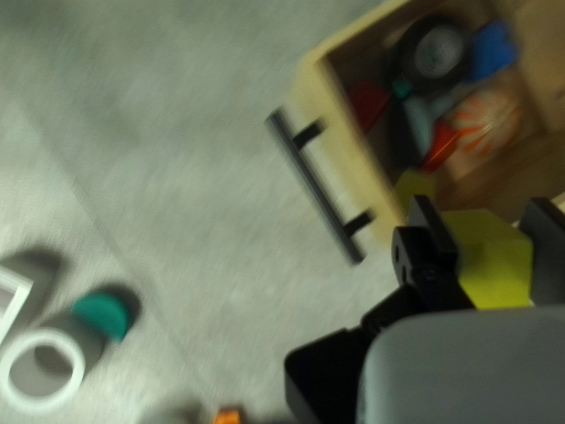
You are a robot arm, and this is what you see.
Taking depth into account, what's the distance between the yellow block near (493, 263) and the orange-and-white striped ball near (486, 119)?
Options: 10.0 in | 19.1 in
10.0 in
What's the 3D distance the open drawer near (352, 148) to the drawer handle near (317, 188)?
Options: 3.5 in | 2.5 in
2.5 in
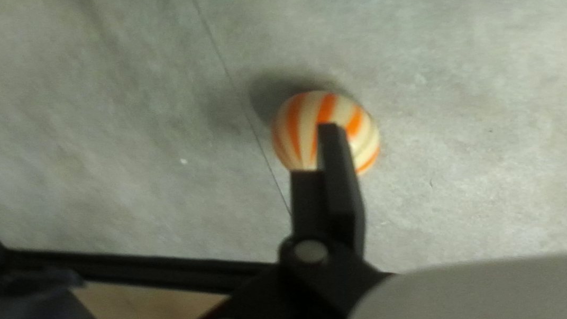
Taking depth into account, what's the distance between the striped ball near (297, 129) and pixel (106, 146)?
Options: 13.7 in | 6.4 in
6.4 in
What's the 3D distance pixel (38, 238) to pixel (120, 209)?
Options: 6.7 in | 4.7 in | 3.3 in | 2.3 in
4.7 in
